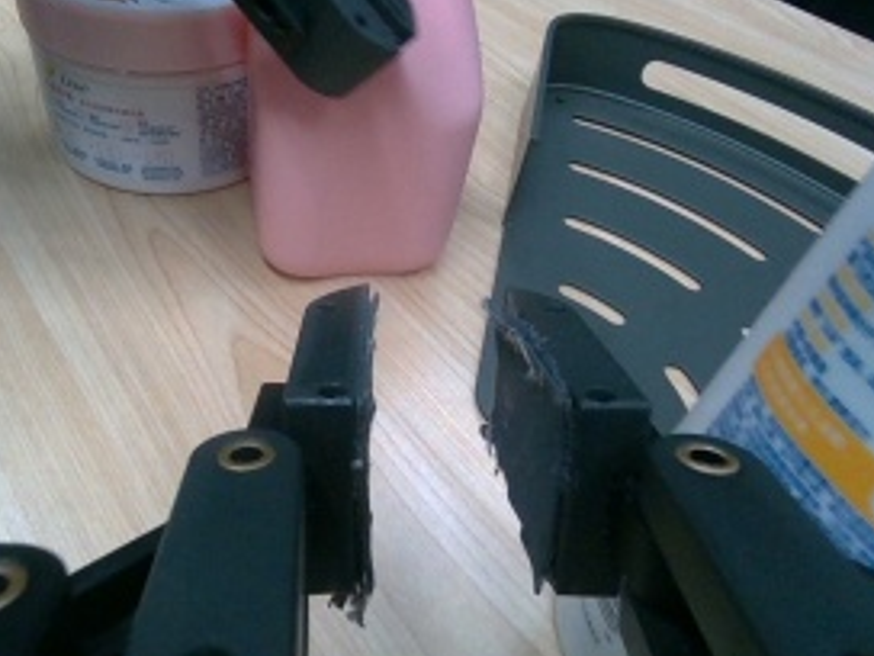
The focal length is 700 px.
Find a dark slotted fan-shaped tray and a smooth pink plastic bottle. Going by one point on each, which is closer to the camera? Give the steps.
Dark slotted fan-shaped tray: pixel (669, 210), depth ≈ 28.7 cm
Smooth pink plastic bottle: pixel (358, 159), depth ≈ 20.8 cm
Comparison: 20.8 < 28.7
Answer: smooth pink plastic bottle
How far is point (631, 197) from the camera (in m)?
0.291
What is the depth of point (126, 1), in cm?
21.3
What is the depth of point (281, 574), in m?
0.055
